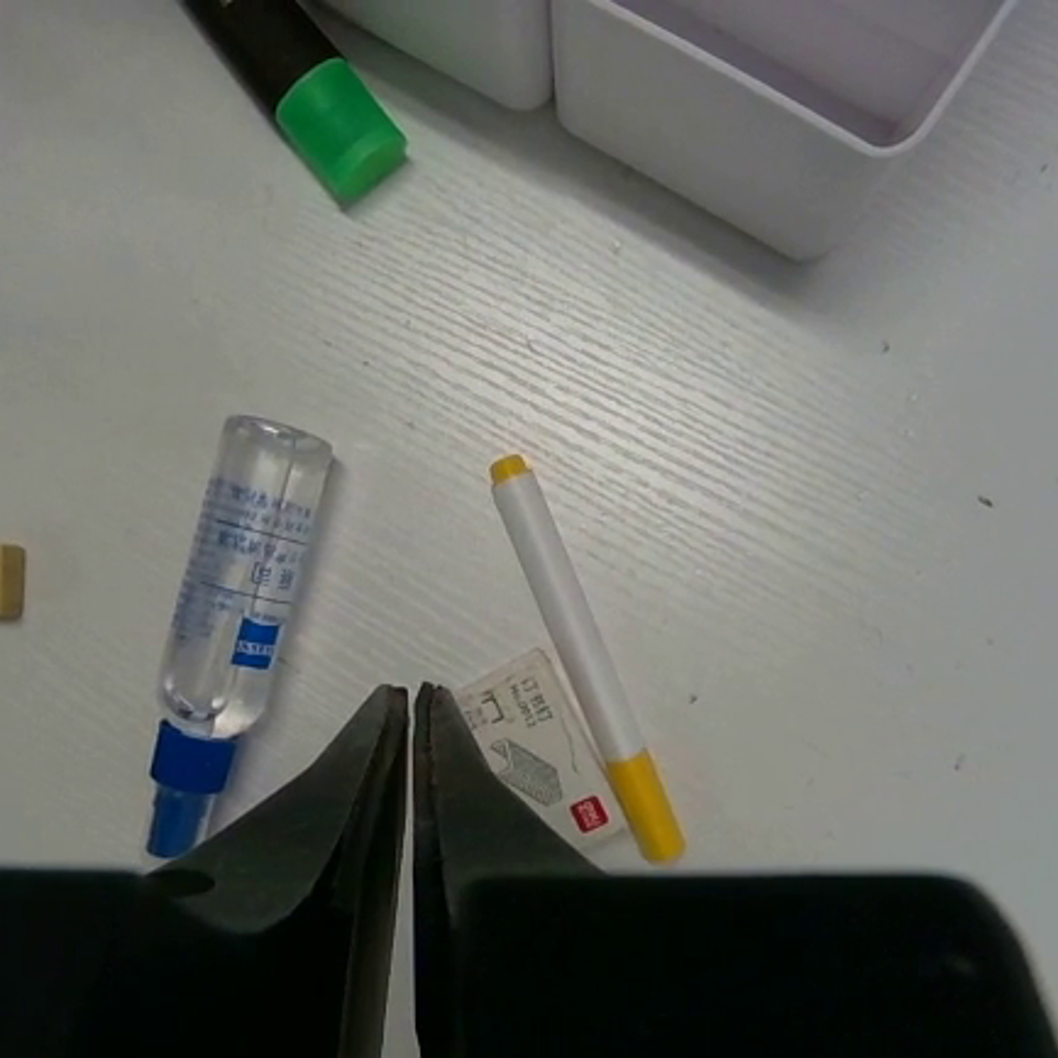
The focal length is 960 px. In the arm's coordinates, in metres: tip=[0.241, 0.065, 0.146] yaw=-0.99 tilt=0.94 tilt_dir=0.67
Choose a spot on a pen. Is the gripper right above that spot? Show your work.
Pen: at (296, 74)
Where the gripper would land: (485, 681)
Offset right in the picture ≈ -0.056 m
Offset up in the picture ≈ 0.177 m
Picture right, in the arm's axes = (cos(yaw), sin(yaw)) = (cos(-0.99), sin(-0.99)) = (0.549, -0.836)
Picture up, in the arm's axes = (-sin(yaw), cos(yaw)) = (0.836, 0.549)
Move = offset right * picture right + offset up * picture up = -0.056 * (0.549, -0.836) + 0.177 * (0.836, 0.549) = (0.117, 0.144) m
New position = tip + move = (0.241, 0.065) + (0.117, 0.144) = (0.358, 0.209) m
Distance to move = sqrt(0.117^2 + 0.144^2) = 0.186 m
Lined up (within 0.02 m)? 0.186 >= 0.02, so no
